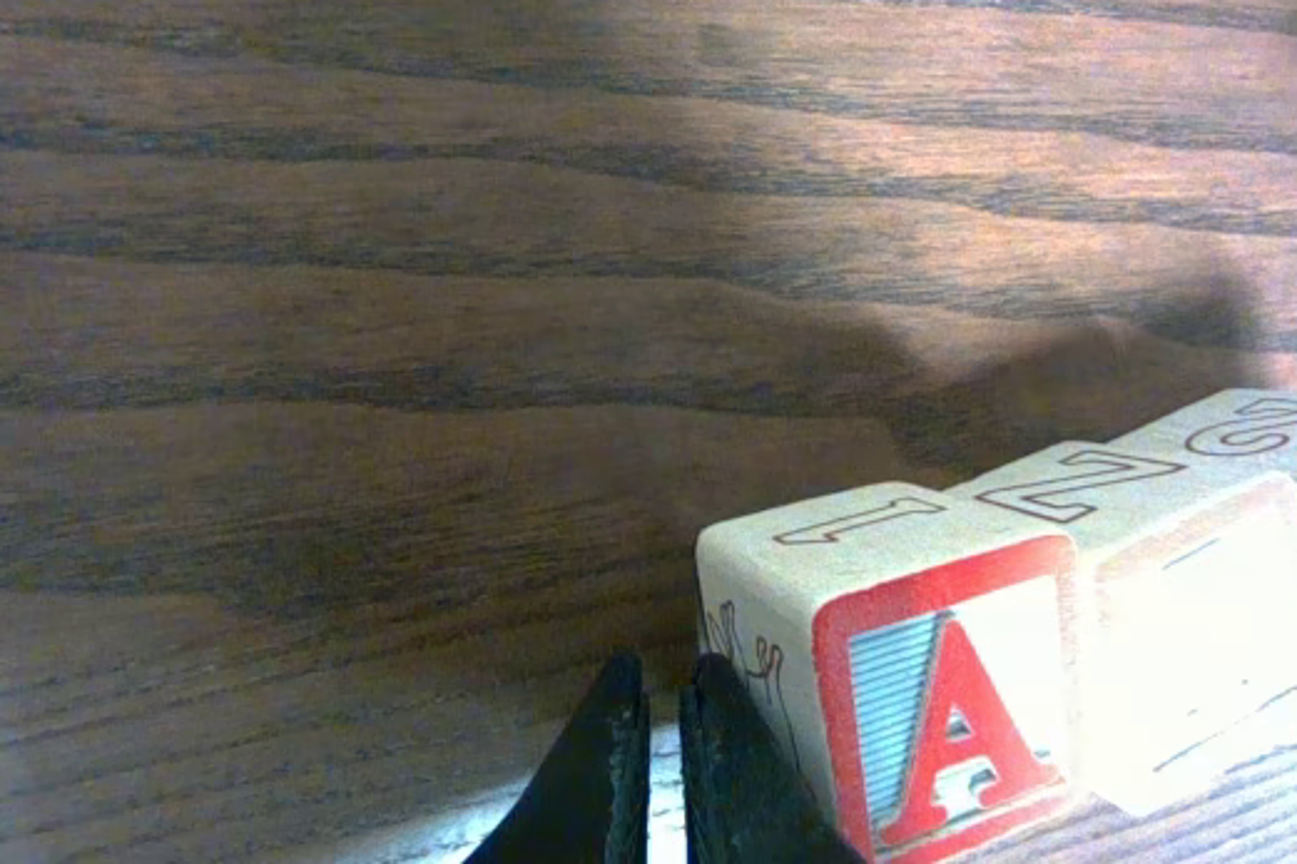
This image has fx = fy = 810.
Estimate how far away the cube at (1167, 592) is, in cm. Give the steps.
Real size ≈ 3.9 cm
Endpoints: (1103, 446), (1242, 760)
Apparent size = √((1242 − 1103)² + (760 − 446)²) = 343 px
Distance from the camera = focal length × real size / apparent size = 810 × 3.9 / 343 = 9.2 cm
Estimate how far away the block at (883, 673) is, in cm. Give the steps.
Real size ≈ 3.1 cm
Endpoints: (743, 673), (1064, 673)
Apparent size = 1064 − 743 = 321 px
Distance from the camera = focal length × real size / apparent size = 810 × 3.1 / 321 = 7.8 cm
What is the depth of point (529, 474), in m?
0.091
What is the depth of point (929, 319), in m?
0.105
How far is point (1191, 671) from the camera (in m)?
0.083
